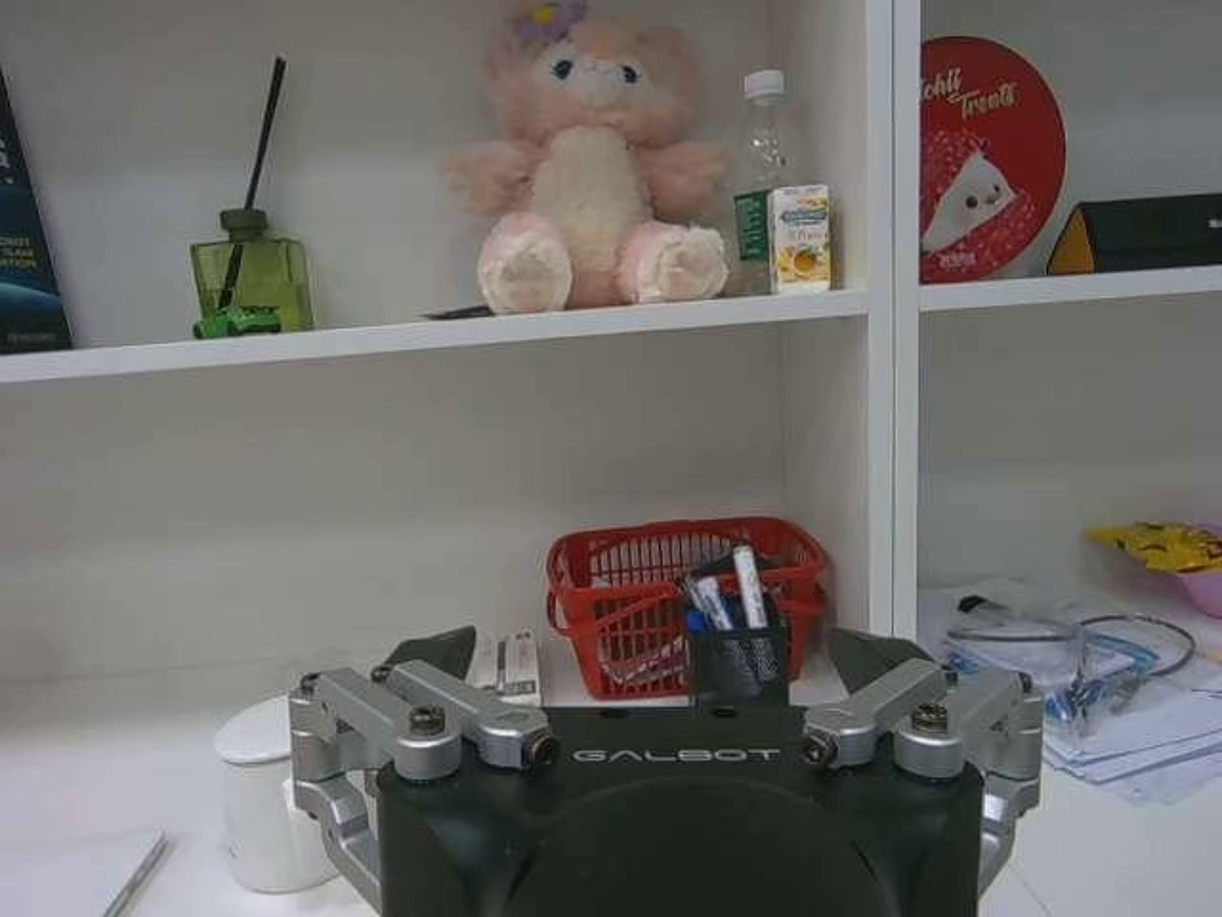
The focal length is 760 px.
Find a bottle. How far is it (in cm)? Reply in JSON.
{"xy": [252, 277], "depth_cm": 69.5}
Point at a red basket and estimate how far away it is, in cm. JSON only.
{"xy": [617, 564], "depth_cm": 80.3}
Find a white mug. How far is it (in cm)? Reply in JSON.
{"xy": [277, 854], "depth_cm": 45.9}
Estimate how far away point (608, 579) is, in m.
0.80
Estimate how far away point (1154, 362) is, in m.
0.81
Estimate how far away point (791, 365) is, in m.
0.75
